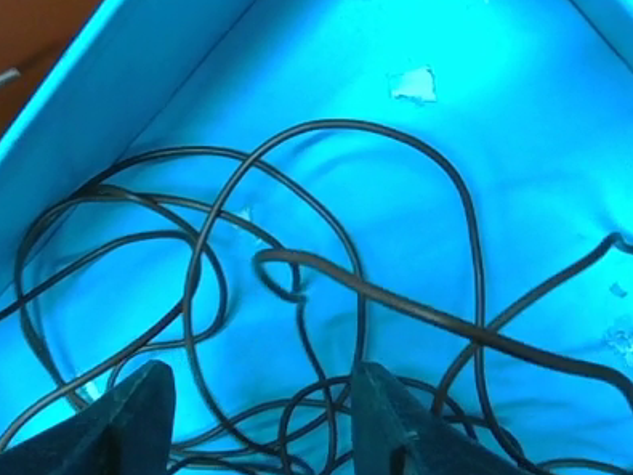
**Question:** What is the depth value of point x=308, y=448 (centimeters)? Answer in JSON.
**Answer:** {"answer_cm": 17.1}

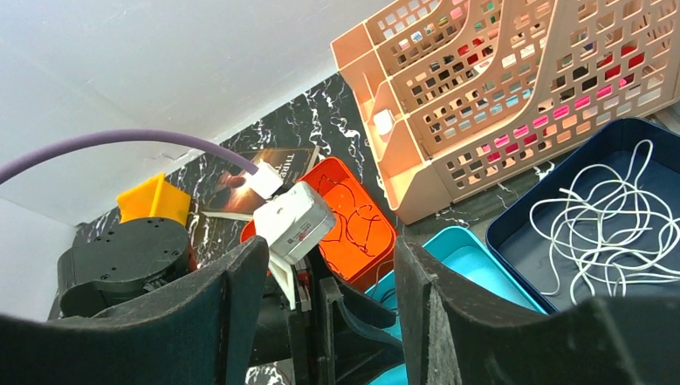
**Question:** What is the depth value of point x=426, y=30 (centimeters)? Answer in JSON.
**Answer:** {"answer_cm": 54.5}

